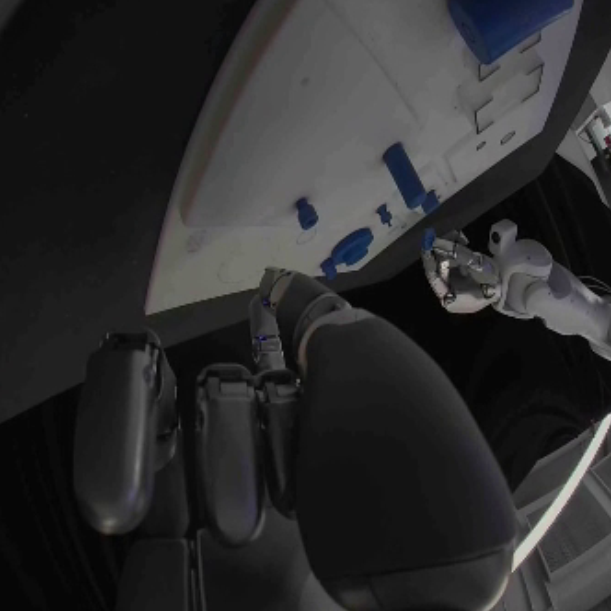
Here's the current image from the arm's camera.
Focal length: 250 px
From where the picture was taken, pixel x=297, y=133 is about 0.114 meters away.
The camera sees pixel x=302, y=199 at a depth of 0.164 meters.
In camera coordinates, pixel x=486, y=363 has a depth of 0.871 meters.
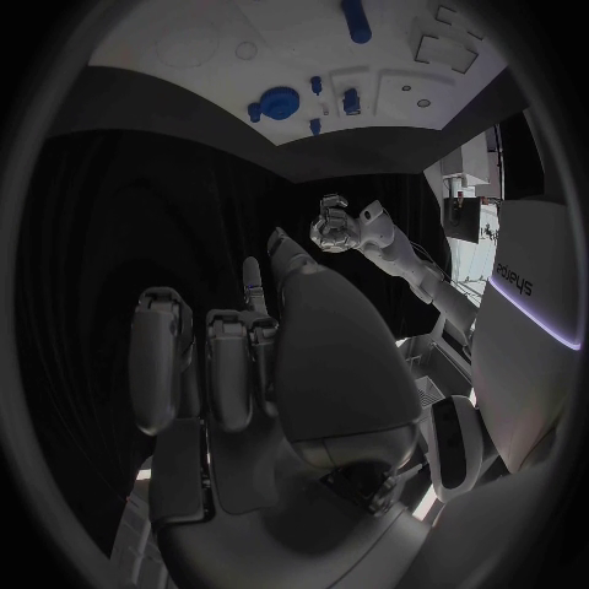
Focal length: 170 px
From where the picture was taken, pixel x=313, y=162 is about 0.522 meters away.
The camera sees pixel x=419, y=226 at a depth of 1.224 meters.
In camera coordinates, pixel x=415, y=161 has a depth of 0.408 meters.
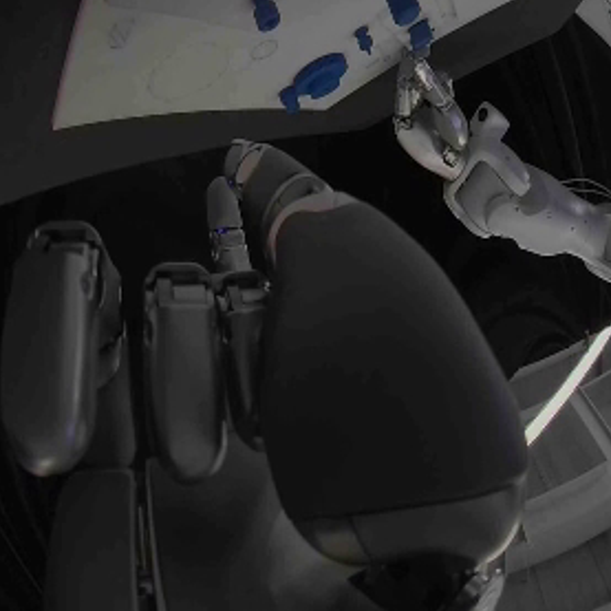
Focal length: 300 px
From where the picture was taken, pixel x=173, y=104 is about 0.206 meters away.
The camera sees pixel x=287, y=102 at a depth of 0.286 meters.
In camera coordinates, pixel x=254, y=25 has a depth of 0.136 meters.
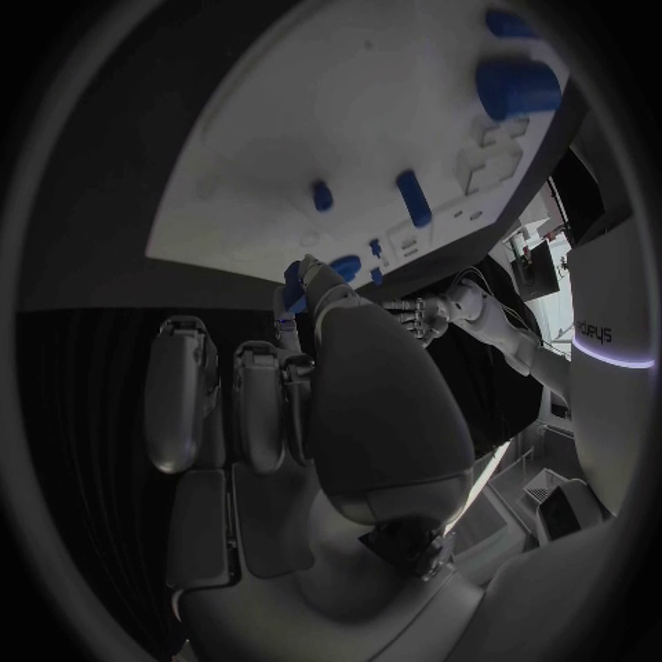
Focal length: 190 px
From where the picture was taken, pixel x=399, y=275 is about 0.445 meters away.
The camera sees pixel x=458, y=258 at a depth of 0.463 meters.
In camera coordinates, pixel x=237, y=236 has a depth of 0.150 meters.
